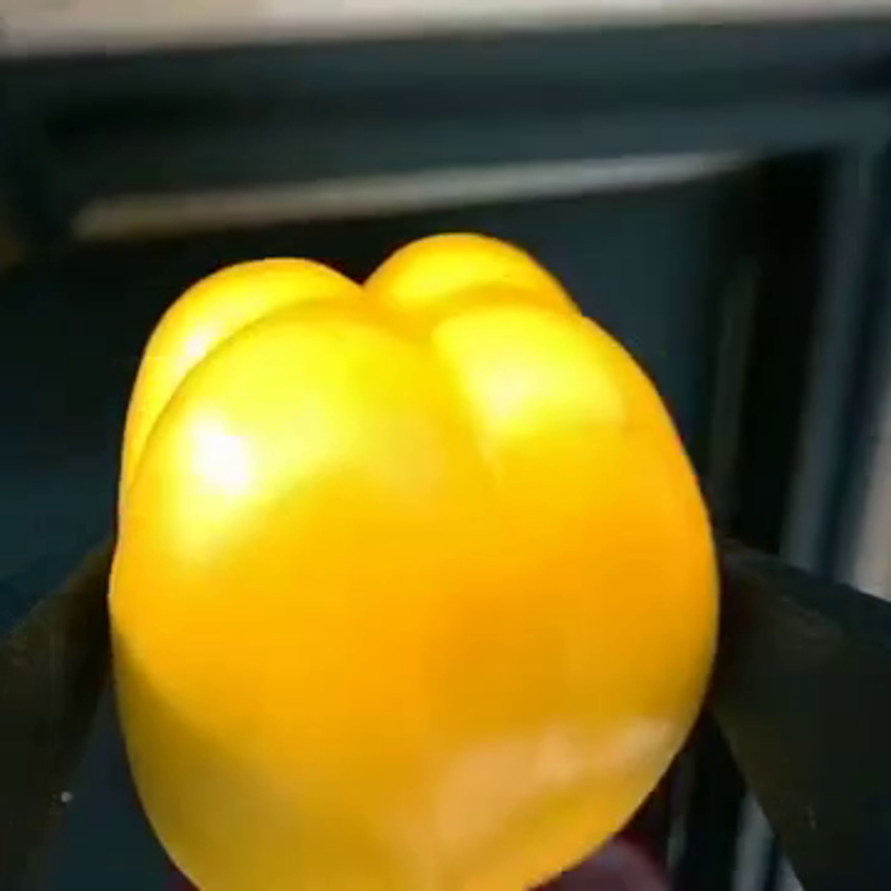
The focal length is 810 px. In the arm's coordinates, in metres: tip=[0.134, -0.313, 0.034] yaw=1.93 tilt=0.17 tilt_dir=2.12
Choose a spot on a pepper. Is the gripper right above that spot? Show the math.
Pepper: pixel (414, 570)
Where the gripper would land: (419, 583)
Gap right in the image ≈ -0.007 m
Gap up in the image ≈ 0.015 m
Image right, in the arm's axes = (cos(yaw), sin(yaw)) = (cos(1.93), sin(1.93)) = (-0.352, 0.936)
Image up, in the arm's axes = (-sin(yaw), cos(yaw)) = (-0.936, -0.352)
Move = gap right × image right + gap up × image up = -0.007 × (-0.352, 0.936) + 0.015 × (-0.936, -0.352) = (-0.012, -0.012) m
Target = tip + move = (0.134, -0.313) + (-0.012, -0.012) = (0.122, -0.325) m
Distance to move = √((-0.012)² + (-0.012)²) = 0.017 m
Lined up (within 0.02 m)? 0.017 < 0.02, so yes
